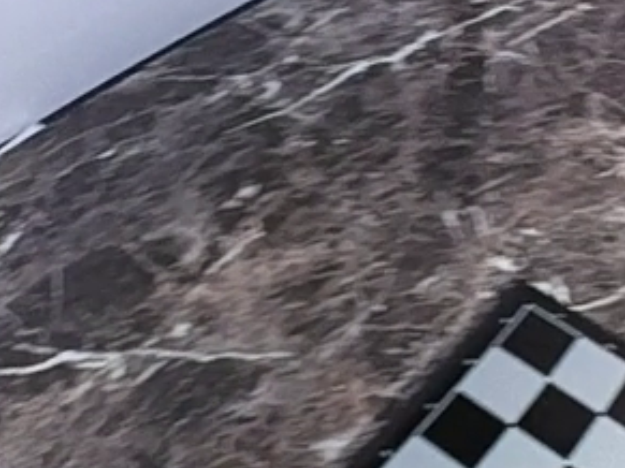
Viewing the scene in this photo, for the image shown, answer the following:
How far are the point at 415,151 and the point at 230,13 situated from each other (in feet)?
0.856

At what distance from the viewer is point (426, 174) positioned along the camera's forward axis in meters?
0.464

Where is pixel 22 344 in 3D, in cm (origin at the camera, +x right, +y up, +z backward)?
(-16.4, -6.4, -39.4)

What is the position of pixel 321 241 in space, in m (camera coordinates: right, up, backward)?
(0.005, -0.004, -0.434)

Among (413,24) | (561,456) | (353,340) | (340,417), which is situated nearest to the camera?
(561,456)

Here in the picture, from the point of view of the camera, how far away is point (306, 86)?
1.754 ft

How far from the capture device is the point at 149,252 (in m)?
0.436

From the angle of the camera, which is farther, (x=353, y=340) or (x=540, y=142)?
(x=540, y=142)

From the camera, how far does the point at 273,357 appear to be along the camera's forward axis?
382mm

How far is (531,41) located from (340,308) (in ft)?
0.964

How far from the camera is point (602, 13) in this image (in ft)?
1.903

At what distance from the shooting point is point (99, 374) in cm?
38.0

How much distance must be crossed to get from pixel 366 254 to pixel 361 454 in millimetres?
133

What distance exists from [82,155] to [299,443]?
0.882ft

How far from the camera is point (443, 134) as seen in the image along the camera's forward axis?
0.489 metres

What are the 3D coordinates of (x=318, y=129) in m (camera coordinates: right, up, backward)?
(0.005, 0.071, -0.500)

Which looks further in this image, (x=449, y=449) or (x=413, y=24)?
(x=413, y=24)

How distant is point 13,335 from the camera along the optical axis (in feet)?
1.309

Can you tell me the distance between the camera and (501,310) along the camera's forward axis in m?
0.372

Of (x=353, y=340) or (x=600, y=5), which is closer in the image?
(x=353, y=340)

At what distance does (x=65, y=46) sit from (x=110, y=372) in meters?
0.287

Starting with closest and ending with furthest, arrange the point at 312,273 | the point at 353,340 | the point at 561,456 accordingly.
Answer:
the point at 561,456 < the point at 353,340 < the point at 312,273

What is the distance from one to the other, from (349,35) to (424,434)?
13.93 inches
